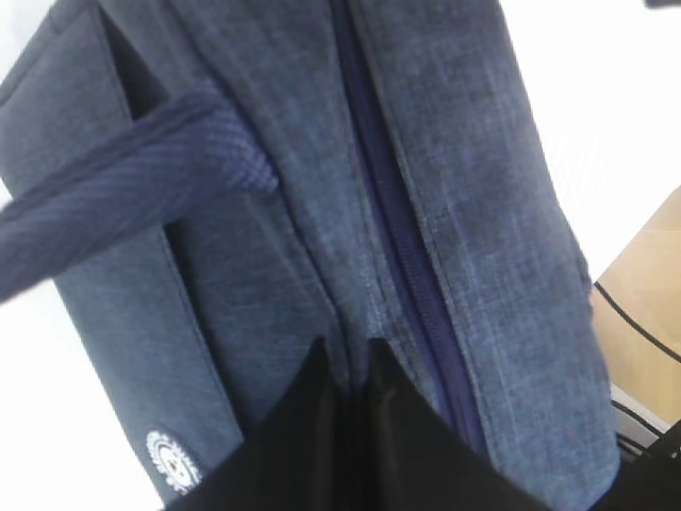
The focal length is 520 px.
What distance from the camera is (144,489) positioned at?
0.979 ft

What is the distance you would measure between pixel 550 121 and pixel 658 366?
119.9 cm

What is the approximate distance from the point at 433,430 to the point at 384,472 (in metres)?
0.013

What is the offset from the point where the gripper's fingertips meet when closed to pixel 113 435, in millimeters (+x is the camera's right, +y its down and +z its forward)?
(-128, 74, 172)

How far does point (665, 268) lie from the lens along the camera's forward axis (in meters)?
1.296

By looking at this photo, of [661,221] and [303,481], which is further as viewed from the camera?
[661,221]

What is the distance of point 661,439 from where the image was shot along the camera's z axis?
0.534 meters

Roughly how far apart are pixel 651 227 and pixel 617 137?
106.8 centimetres

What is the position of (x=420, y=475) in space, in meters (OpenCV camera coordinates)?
(0.010, 0.031, 0.068)

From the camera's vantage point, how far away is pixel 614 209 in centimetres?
37.1

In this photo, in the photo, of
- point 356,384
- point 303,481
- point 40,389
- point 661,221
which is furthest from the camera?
point 661,221

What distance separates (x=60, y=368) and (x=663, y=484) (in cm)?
54.1

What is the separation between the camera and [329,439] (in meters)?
0.080

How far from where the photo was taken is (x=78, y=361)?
0.937 ft

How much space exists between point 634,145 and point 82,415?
393 mm

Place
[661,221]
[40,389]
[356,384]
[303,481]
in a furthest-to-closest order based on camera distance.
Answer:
1. [661,221]
2. [40,389]
3. [356,384]
4. [303,481]

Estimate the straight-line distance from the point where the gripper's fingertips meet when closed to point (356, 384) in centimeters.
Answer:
2.5

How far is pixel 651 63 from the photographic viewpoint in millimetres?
371

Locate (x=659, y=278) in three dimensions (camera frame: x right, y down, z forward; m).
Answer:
(0.779, 0.098, 1.294)

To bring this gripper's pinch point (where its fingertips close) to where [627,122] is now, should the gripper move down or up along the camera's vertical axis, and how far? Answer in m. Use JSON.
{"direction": "up", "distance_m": 0.116}

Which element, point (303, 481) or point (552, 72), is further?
point (552, 72)

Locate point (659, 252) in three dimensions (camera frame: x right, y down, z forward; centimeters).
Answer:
(77.6, 3.6, 128.8)

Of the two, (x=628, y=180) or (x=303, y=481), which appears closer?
(x=303, y=481)

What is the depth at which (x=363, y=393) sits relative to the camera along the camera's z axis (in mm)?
94

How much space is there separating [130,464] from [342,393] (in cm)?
25.4

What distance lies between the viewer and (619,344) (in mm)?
1267

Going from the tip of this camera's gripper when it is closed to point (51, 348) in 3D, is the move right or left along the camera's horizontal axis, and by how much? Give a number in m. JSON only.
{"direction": "left", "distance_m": 0.157}
